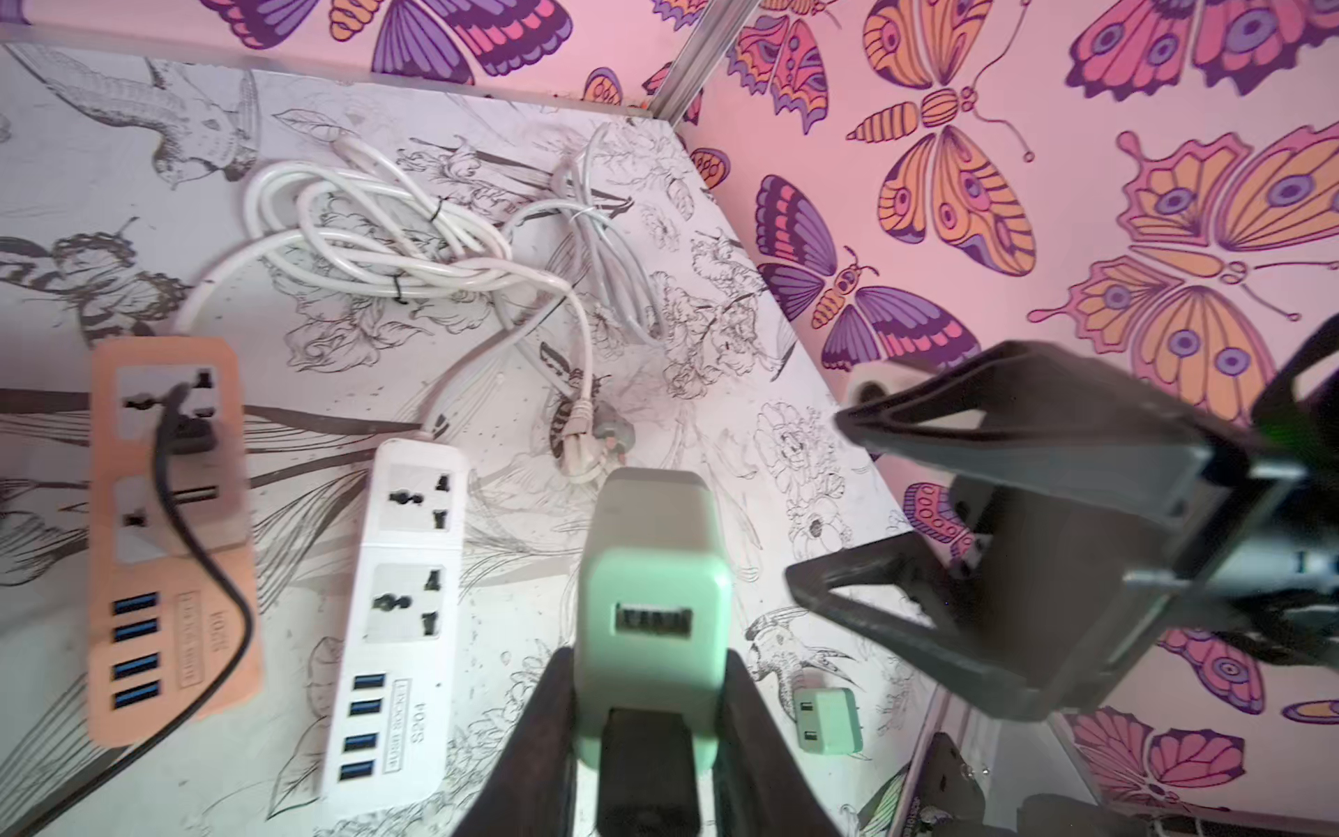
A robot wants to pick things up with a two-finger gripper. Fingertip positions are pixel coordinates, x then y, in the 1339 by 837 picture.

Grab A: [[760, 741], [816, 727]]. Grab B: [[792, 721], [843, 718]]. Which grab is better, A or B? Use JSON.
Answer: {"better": "B", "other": "finger_hits_object"}

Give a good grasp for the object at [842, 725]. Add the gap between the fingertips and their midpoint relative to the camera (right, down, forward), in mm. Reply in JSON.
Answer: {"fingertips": [[804, 655], [833, 790]], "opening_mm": 87, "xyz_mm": [137, 232, 377]}

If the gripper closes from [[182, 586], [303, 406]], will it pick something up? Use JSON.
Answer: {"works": false, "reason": "slips"}

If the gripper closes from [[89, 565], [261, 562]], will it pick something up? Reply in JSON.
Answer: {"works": false, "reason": "slips"}

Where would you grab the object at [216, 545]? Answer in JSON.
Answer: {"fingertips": [[93, 448], [282, 512]]}

